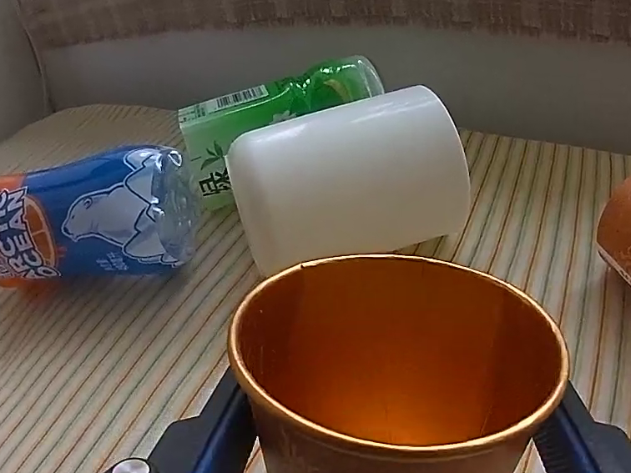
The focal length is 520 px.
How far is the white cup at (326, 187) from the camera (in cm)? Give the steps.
True size ≈ 9.6 cm
Edge pixels: (238, 211), (463, 151)
Size in the image = sqrt((463 - 238)^2 + (211 - 151)^2) = 233 px
Depth = focal length * true size / size in the image = 520 * 9.6 / 233 = 21.4 cm
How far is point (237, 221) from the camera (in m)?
0.282
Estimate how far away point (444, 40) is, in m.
0.352
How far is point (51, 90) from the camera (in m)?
0.516
